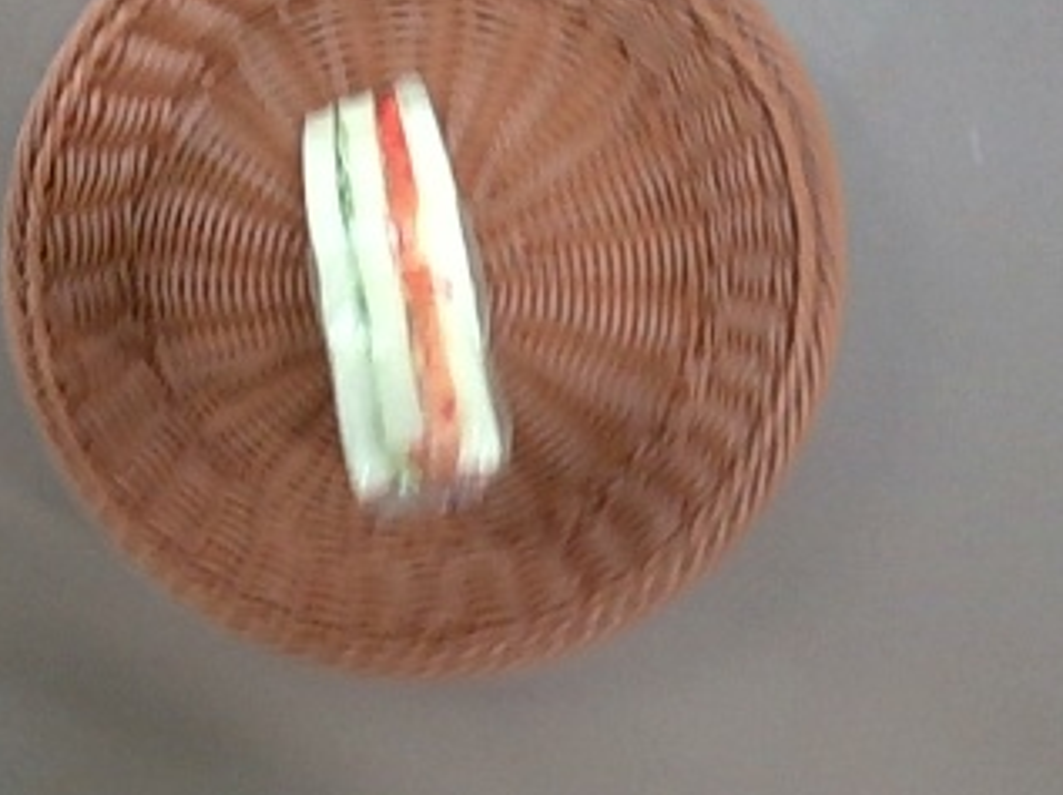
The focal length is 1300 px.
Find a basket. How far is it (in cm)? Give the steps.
Location: (632, 122)
Opposite edges: (5, 258), (840, 258)
Apparent size = 840 - 5 = 835 px
Real size ~ 29.0 cm
Distance from the camera = focal length * real size / apparent size = 1300 * 29.0 / 835 = 45.1 cm
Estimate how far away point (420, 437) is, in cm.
39.7
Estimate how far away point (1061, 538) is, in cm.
52.0
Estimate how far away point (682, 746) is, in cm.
55.9
